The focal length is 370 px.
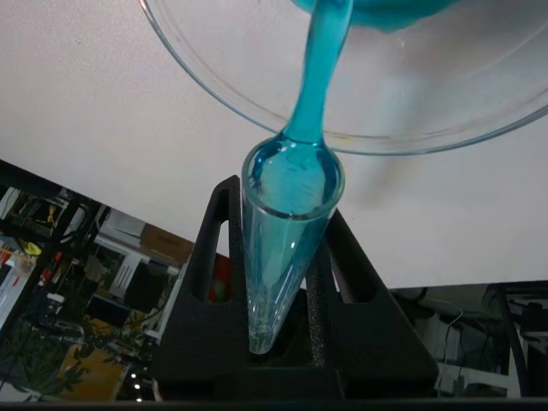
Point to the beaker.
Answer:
(198,74)

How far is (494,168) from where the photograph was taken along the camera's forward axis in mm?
160

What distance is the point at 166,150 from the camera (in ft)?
0.805

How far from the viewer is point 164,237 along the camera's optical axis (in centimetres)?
231.0

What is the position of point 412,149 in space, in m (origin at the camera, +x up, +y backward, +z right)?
(0.015, -0.099, 0.036)

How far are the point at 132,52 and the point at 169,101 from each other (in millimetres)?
32

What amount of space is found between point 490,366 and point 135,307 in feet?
8.142

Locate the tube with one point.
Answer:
(277, 268)

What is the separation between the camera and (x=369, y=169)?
0.191 meters

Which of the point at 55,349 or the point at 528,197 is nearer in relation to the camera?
the point at 528,197

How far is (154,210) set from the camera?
389mm

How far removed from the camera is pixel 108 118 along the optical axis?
230 mm

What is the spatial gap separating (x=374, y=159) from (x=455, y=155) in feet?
0.112

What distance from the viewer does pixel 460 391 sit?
106.32 inches

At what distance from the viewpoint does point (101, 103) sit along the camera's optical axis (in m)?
0.215

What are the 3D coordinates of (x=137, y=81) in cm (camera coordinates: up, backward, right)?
(6.4, -18.2, -7.0)

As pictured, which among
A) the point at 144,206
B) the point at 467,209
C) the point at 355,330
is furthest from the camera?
the point at 144,206

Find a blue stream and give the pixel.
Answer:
(319, 68)

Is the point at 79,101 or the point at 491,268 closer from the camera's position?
the point at 79,101

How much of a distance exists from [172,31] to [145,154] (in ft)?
0.627
